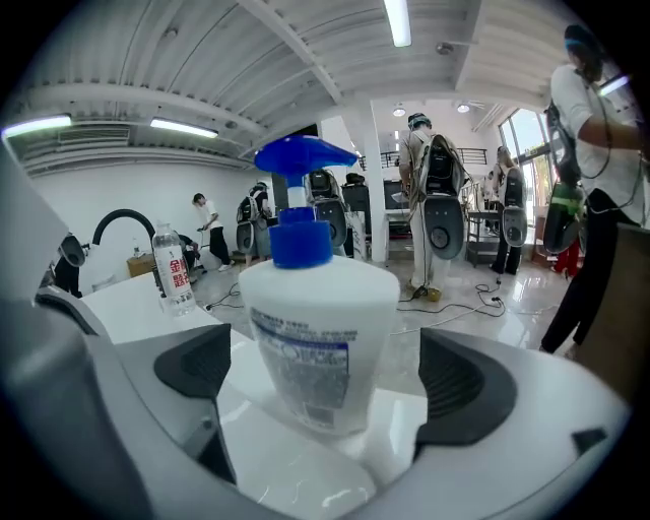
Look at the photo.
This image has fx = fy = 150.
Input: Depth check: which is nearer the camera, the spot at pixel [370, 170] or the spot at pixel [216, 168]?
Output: the spot at pixel [370, 170]
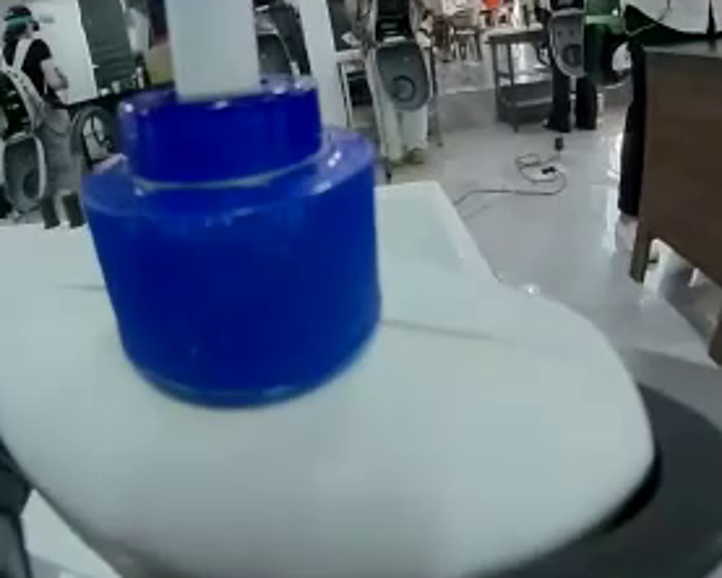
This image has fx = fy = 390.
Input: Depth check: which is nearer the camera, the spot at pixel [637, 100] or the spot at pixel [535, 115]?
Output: the spot at pixel [637, 100]
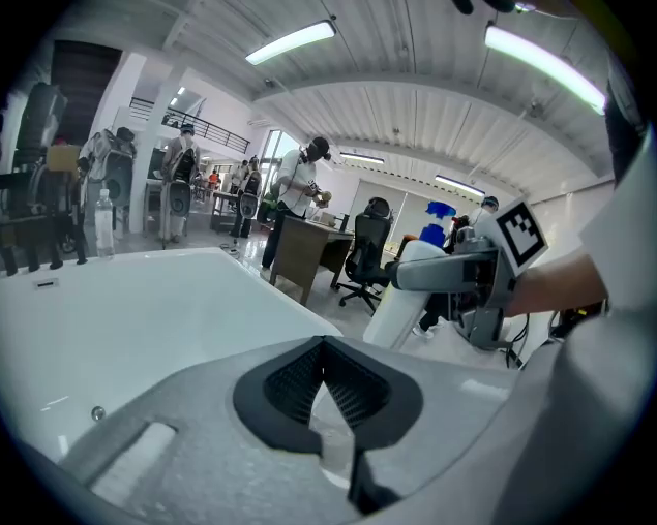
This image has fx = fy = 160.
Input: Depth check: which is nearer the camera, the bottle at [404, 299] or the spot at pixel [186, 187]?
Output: the bottle at [404, 299]
